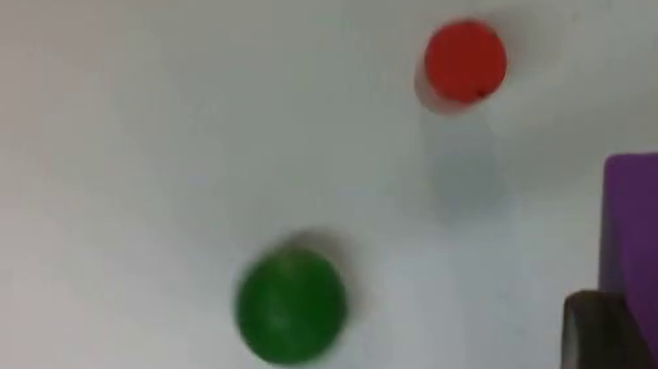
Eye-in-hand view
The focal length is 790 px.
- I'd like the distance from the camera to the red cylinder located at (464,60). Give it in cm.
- Approximately 27.8 cm.
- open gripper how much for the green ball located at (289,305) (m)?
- I'd estimate 0.044 m.
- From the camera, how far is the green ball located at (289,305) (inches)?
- Close to 11.5 in.
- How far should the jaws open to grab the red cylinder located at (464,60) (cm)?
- It measures about 3.0 cm.
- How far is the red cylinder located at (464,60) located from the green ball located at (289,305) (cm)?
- Best guess: 11.0 cm.
